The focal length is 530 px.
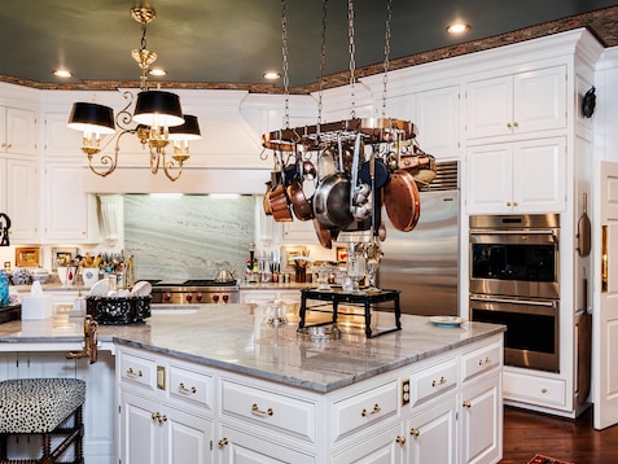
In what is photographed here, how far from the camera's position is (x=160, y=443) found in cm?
248

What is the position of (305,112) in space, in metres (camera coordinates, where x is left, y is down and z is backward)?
(0.04, -1.27, -5.68)

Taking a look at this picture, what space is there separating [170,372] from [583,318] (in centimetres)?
337

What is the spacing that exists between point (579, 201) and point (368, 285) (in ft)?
7.75

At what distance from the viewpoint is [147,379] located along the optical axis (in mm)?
2550

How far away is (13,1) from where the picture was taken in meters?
3.38

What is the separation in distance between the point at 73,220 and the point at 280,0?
11.3ft

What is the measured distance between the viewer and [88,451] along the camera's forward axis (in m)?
3.08

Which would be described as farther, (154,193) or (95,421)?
(154,193)

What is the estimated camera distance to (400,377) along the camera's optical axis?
2235 millimetres

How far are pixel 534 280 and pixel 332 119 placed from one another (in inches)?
98.8

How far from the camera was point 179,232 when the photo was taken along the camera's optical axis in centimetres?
601

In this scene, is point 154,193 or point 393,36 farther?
point 154,193

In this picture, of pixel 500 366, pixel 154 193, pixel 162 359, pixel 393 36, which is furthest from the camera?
pixel 154 193

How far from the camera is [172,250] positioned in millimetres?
6009

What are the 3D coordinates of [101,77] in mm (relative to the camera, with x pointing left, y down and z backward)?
(1965, -1466, -5041)

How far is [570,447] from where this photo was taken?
11.8 feet

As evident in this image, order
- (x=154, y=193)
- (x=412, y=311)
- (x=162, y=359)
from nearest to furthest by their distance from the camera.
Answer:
(x=162, y=359) → (x=412, y=311) → (x=154, y=193)

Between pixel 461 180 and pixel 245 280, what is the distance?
2554 millimetres

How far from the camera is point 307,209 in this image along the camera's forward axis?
2.67 metres

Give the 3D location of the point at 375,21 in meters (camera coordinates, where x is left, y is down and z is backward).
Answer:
(-0.45, -1.45, -3.70)

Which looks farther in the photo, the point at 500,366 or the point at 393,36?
the point at 393,36

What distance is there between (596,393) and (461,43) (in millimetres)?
2838
